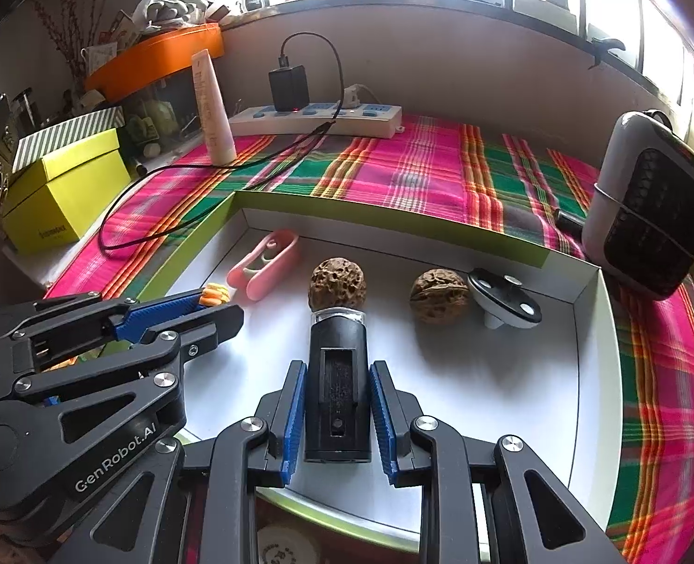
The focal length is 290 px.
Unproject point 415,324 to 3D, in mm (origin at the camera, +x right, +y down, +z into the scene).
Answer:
(36, 22, 145)

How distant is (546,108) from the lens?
321 millimetres

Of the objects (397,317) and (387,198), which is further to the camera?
(387,198)

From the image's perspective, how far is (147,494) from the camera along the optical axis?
1.74 inches

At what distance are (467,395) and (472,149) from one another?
296mm

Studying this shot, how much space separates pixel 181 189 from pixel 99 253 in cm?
11.9

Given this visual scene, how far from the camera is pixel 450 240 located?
15.1cm

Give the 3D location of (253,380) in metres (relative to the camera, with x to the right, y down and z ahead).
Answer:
(-0.046, 0.048, 0.130)

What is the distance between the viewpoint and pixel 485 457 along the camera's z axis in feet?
0.212

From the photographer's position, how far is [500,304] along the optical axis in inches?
4.83

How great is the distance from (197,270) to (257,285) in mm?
49

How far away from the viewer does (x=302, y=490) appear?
0.096 m

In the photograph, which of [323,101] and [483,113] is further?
[323,101]

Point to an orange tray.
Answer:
(160, 55)

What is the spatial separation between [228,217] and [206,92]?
184mm

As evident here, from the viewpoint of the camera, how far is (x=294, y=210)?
0.586 feet

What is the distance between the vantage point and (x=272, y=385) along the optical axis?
0.422 feet
